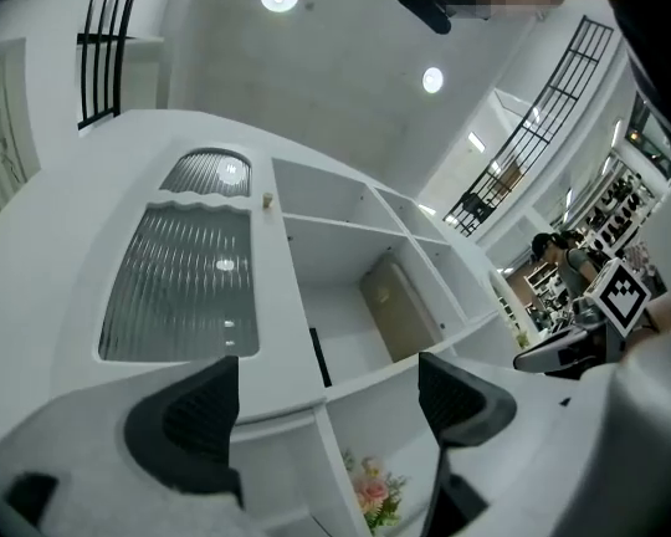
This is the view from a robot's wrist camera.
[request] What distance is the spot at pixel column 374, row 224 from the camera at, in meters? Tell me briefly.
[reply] Somewhere near 0.7 meters.
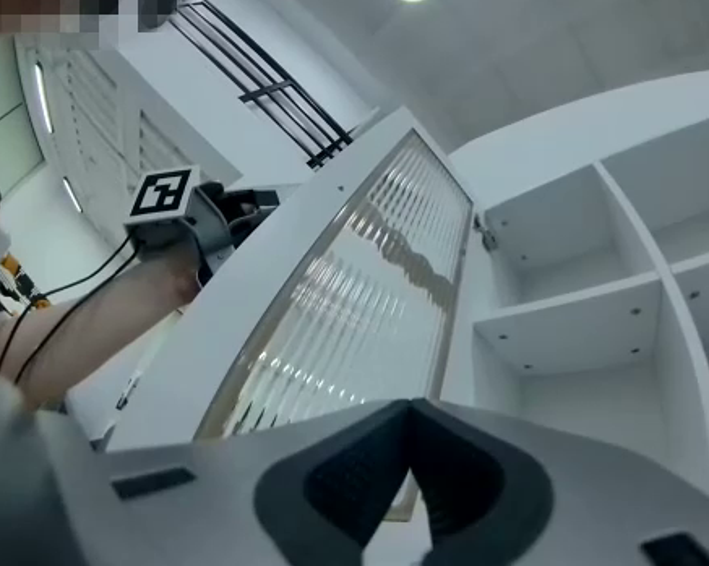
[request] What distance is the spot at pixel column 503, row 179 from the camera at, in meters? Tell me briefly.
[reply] Somewhere near 1.0 meters.
